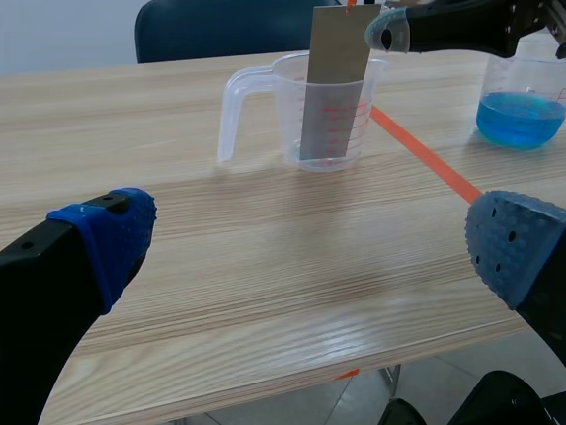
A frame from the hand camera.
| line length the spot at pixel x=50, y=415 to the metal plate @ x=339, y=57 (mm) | 275 |
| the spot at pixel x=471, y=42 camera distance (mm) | 213 |
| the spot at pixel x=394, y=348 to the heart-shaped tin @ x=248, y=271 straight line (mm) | Heart-shaped tin not found |
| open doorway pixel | Not in view |
